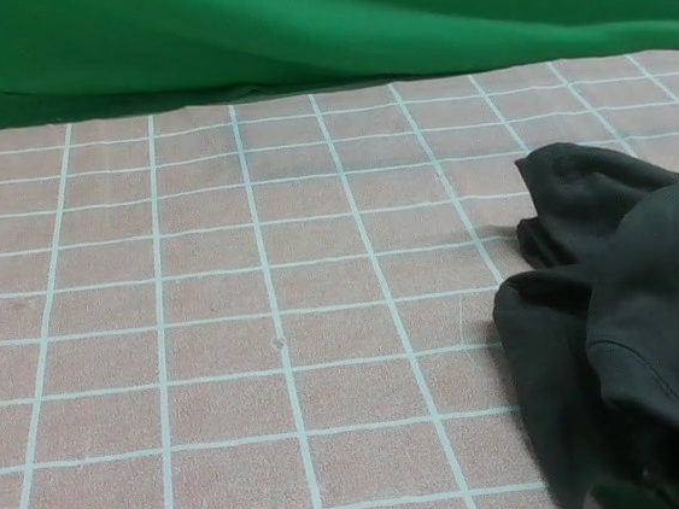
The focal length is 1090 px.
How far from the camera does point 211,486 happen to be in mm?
358

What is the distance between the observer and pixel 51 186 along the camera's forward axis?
559mm

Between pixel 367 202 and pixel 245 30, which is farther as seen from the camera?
pixel 245 30

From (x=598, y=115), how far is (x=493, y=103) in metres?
0.057

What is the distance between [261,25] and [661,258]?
0.316 meters

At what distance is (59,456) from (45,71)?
0.318m

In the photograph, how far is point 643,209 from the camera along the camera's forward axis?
1.348 feet

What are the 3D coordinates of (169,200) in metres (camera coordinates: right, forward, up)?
(-0.085, 0.540, 0.027)

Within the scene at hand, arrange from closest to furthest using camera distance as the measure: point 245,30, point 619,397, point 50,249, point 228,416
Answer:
point 619,397
point 228,416
point 50,249
point 245,30

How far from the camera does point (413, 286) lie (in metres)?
0.462

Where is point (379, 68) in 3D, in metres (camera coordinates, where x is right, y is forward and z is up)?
(0.023, 0.658, 0.111)

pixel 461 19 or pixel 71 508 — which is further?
pixel 461 19

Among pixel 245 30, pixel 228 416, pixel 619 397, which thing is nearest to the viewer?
pixel 619 397

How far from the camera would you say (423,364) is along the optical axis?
0.413 m

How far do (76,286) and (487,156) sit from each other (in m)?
0.222

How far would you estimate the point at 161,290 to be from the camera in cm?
46.8

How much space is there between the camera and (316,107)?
2.078ft

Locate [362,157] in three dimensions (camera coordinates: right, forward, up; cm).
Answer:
(1.2, 57.3, 5.1)

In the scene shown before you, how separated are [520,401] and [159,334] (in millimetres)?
146

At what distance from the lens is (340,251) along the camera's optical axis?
0.490m

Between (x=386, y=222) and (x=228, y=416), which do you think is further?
(x=386, y=222)

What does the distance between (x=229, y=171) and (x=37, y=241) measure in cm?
10.9

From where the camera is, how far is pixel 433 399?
395mm
